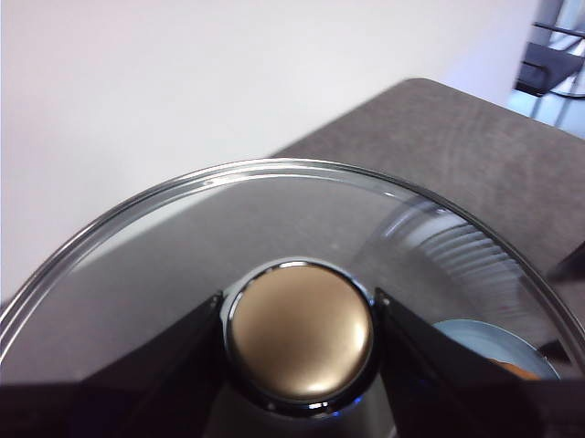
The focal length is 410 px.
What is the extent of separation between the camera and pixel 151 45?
59.0cm

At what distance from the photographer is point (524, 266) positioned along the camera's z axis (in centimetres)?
18.6

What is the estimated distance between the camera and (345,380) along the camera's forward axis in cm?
9.4

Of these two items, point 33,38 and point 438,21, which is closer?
point 33,38

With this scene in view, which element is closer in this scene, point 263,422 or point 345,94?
point 263,422

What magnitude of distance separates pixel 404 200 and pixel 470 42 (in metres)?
1.190

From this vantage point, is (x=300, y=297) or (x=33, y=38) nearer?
(x=300, y=297)

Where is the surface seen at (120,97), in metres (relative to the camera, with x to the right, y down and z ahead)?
(-0.258, -0.177, 0.600)

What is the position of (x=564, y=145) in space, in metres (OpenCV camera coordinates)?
(0.535, -0.150, 0.842)

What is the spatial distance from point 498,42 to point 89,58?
1.254 meters

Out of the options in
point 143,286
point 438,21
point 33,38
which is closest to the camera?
point 33,38

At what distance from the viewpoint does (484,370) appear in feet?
0.269

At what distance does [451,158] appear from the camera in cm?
83.9

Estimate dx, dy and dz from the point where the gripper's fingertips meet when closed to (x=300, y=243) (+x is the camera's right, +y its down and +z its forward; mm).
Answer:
(2, 11, 535)

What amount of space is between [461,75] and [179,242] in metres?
1.024

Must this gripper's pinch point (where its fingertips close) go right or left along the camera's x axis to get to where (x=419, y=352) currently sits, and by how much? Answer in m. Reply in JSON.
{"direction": "right", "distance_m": 0.026}

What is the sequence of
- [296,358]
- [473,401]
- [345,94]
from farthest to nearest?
[345,94]
[296,358]
[473,401]

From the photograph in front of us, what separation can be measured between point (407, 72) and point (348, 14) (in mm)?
302

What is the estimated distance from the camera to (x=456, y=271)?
0.206 m

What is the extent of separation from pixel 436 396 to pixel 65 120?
619 millimetres

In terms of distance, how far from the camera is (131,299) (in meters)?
0.623

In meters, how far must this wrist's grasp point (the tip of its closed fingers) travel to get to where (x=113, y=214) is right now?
0.105

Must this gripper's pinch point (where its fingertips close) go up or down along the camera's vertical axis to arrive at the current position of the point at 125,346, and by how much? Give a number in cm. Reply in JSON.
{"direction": "down", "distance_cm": 14.4}

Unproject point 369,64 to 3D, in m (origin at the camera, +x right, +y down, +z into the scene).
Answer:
(0.159, -0.352, 0.942)

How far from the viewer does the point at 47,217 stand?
2.057 feet

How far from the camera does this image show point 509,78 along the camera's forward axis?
1554 millimetres

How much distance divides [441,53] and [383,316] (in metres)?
1.176
